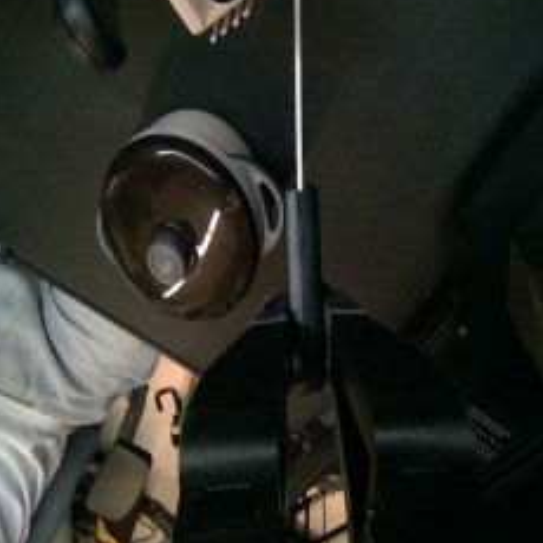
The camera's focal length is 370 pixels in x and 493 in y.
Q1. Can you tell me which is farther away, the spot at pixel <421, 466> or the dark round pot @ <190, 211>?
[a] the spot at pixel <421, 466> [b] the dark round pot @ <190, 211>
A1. b

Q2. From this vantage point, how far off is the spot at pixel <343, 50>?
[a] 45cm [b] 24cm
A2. b

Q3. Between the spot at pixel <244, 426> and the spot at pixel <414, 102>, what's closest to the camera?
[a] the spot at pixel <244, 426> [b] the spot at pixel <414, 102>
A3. a

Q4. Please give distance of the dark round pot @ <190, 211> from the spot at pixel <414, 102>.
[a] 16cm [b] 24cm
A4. a

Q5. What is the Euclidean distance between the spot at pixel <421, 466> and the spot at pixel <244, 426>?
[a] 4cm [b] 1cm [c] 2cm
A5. a

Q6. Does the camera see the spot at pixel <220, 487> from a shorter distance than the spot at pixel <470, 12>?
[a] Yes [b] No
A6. a

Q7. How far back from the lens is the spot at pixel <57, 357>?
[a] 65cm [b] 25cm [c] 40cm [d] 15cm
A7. a

